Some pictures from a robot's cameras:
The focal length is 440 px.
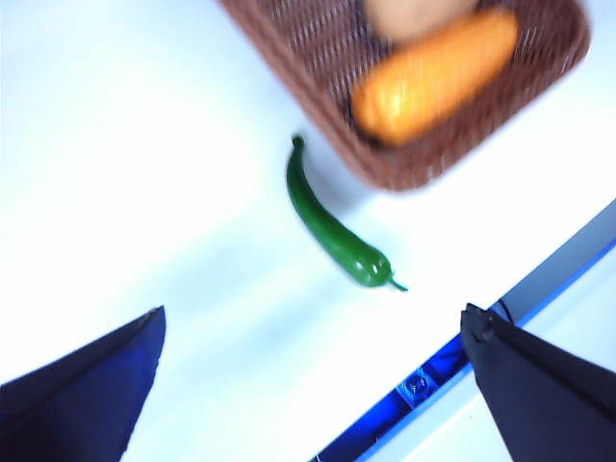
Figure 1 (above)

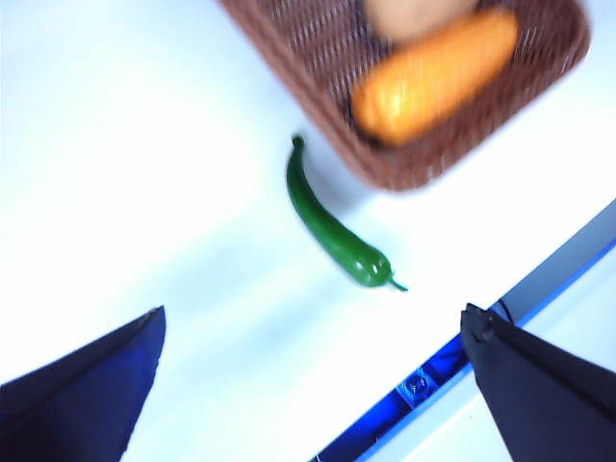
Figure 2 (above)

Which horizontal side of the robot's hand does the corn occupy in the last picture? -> right
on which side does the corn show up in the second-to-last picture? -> right
